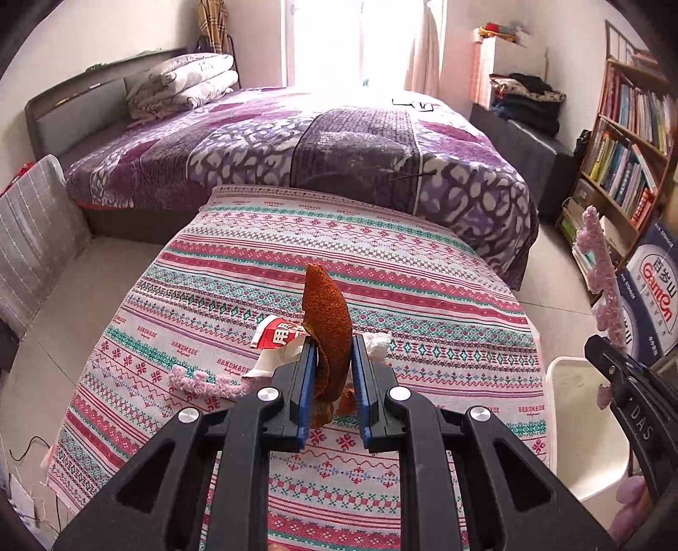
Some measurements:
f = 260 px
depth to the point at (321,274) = 0.122 m
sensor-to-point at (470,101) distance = 1.715 m
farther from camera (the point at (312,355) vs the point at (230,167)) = the point at (230,167)
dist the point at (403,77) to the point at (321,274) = 2.528 m
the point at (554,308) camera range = 0.642 m
